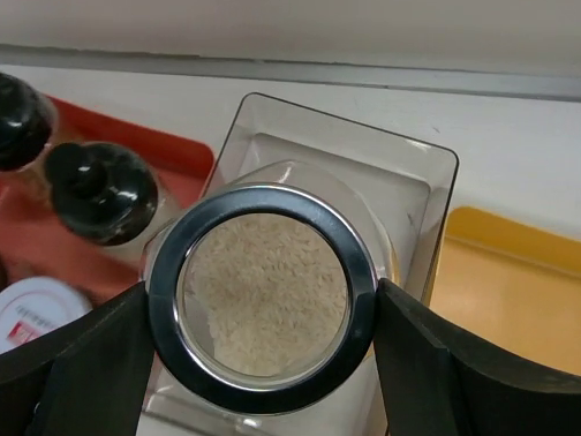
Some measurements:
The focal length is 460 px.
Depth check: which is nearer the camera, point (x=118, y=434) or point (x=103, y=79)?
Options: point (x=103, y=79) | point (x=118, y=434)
point (x=118, y=434)
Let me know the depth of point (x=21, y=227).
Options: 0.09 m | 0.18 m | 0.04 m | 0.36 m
0.36 m
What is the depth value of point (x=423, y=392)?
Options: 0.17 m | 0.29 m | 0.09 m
0.09 m
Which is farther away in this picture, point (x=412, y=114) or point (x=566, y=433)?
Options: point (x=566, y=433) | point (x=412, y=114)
point (x=412, y=114)
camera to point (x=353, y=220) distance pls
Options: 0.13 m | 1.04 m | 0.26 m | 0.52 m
0.13 m
